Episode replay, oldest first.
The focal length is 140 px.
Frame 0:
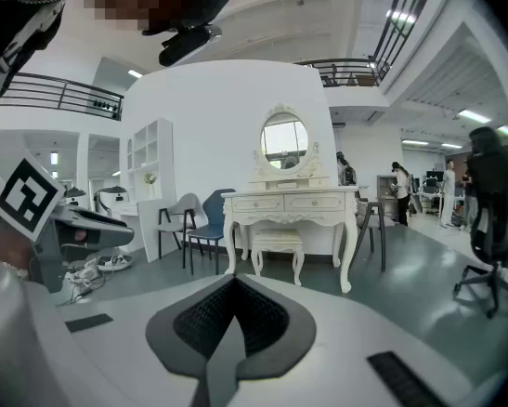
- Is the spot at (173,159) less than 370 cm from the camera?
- yes
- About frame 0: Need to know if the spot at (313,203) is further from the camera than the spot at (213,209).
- no
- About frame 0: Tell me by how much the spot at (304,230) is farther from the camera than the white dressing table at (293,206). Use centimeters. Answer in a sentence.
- The extra depth of the spot at (304,230) over the white dressing table at (293,206) is 38 cm.
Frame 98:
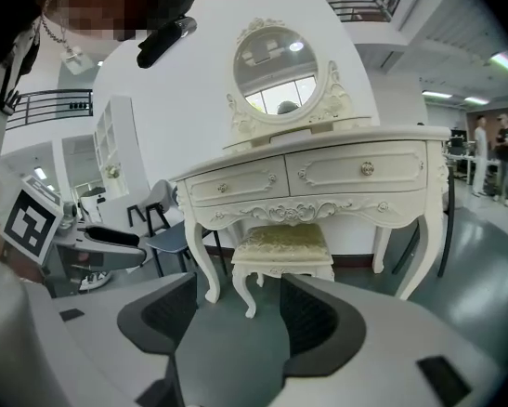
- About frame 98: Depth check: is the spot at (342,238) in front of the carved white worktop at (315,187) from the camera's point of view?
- no
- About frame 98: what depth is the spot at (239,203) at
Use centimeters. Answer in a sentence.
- The distance between the camera and the spot at (239,203) comes out to 45 cm.
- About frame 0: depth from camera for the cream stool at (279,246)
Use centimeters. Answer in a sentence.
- The cream stool at (279,246) appears at a camera distance of 96 cm.
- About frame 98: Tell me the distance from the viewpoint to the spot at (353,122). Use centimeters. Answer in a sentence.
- The spot at (353,122) appears at a camera distance of 45 cm.
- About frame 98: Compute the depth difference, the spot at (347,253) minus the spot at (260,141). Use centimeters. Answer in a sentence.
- The additional distance from the camera to the spot at (347,253), beyond the spot at (260,141), is 13 cm.
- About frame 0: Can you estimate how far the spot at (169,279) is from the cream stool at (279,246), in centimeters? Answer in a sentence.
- The direct distance between the cream stool at (279,246) and the spot at (169,279) works out to 102 cm.
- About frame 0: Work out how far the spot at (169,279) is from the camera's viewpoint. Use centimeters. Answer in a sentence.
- Seen from the camera, the spot at (169,279) lies at a depth of 104 cm.
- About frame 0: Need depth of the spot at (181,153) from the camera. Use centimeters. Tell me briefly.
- The spot at (181,153) sits 155 cm from the camera.
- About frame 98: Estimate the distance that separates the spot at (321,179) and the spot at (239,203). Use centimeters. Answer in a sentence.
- The spot at (321,179) and the spot at (239,203) are 25 cm apart.
